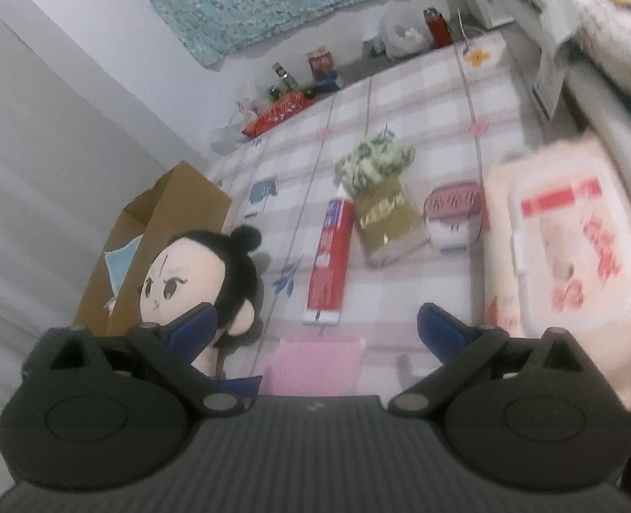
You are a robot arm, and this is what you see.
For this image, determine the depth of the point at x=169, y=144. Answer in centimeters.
173.2 cm

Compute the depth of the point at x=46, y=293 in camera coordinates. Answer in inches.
40.6 in

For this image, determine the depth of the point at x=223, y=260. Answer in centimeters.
33.8 cm

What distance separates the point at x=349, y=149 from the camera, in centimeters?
43.5 cm

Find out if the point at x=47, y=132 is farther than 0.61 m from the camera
yes

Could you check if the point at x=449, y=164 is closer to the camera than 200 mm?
no

